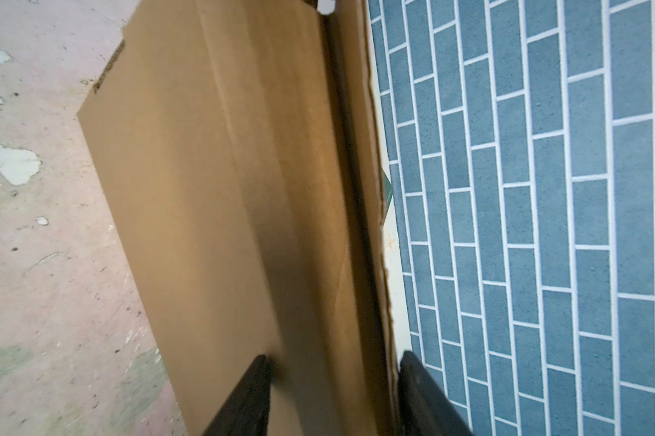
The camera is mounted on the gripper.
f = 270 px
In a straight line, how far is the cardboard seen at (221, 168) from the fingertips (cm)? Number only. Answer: 7
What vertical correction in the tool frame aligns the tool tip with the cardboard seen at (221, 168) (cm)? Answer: up by 6
